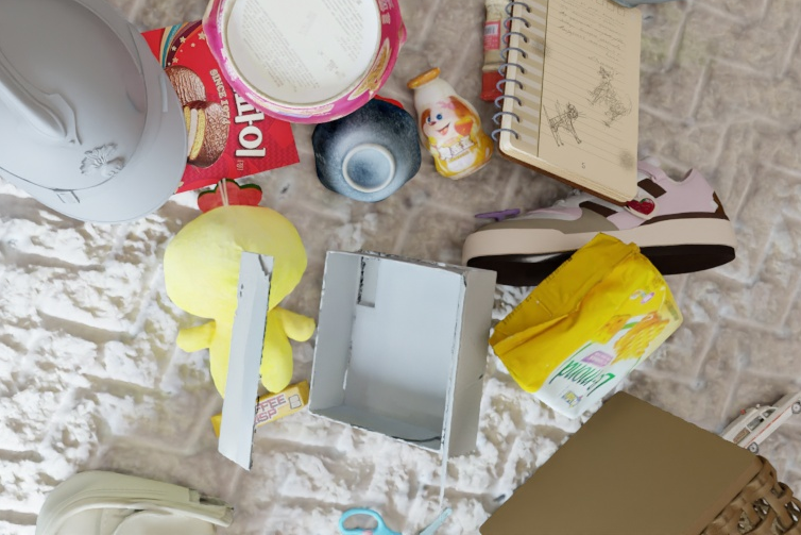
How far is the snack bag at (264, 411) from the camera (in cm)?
94.6
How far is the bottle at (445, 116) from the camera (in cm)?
96.8
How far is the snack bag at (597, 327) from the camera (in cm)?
92.0
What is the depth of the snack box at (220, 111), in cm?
92.8
